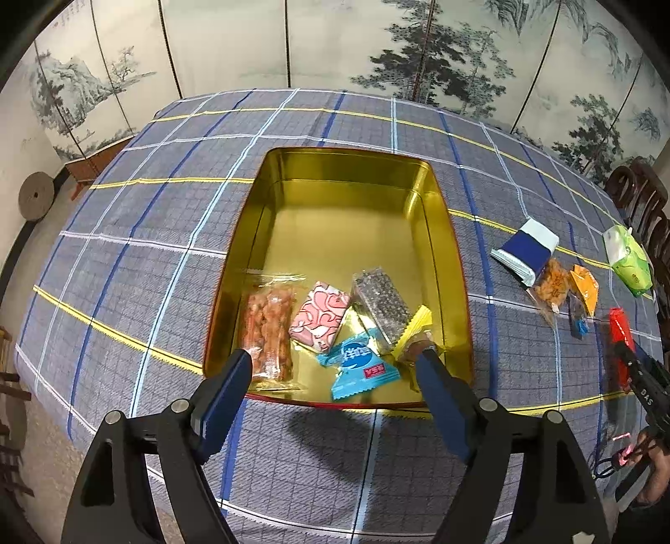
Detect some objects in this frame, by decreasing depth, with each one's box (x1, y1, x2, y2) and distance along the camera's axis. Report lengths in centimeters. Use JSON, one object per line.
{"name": "gold metal tray", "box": [204, 148, 473, 408], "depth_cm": 26.1}
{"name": "small blue packet", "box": [317, 328, 379, 367], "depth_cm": 18.8}
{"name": "red snack packet", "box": [239, 284, 295, 382], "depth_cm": 18.6}
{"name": "pink patterned packet", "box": [289, 282, 350, 354], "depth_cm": 18.0}
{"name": "yellow candy wrapper", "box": [392, 305, 443, 364], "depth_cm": 16.1}
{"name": "small blue packet", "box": [331, 341, 400, 400], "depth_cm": 16.0}

